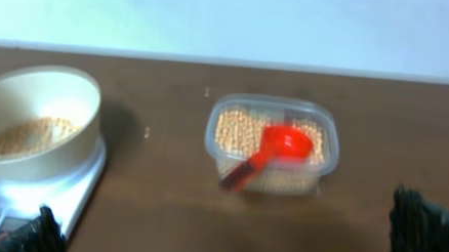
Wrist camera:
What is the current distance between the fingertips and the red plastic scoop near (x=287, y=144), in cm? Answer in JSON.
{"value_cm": 33}
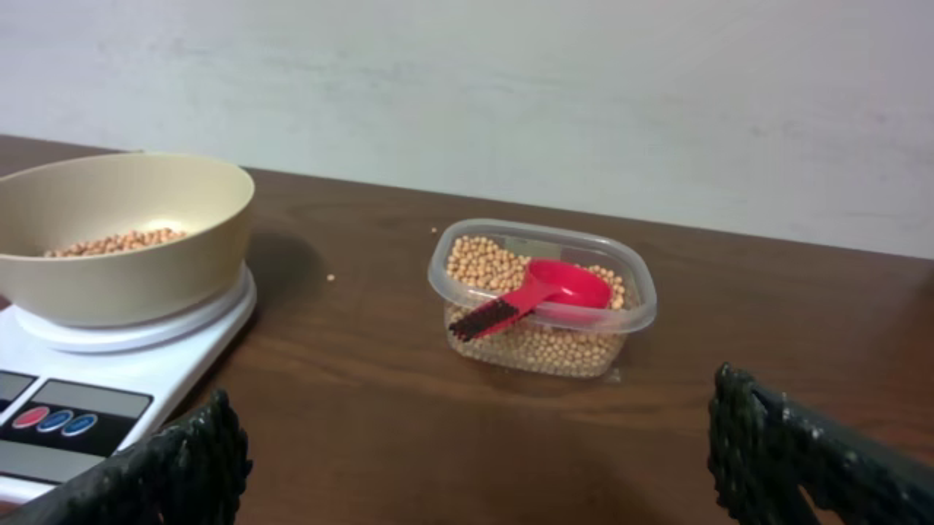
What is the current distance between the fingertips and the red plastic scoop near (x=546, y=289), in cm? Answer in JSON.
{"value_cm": 23}
